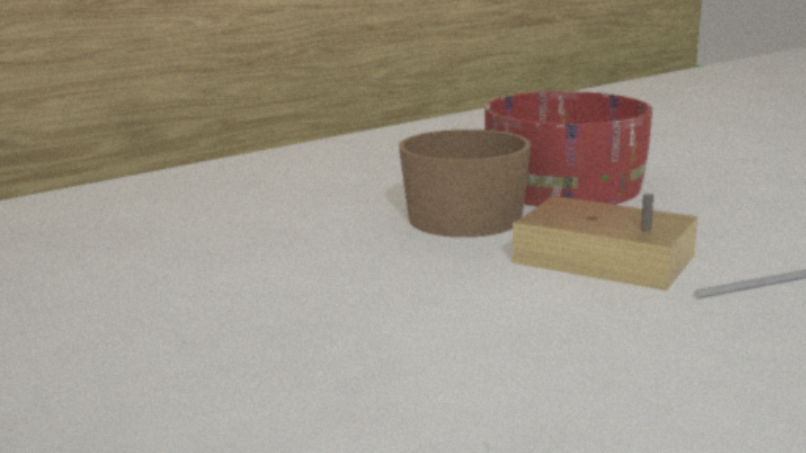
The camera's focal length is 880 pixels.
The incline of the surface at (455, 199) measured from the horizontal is 84 deg.
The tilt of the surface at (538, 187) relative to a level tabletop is 83 deg.
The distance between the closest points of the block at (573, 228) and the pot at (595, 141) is 4.3 centimeters.
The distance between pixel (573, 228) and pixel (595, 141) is 10.3 centimeters.
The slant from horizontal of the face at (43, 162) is 90 deg.
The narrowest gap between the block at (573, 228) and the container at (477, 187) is 2.0 centimeters.
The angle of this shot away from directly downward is 71 deg.
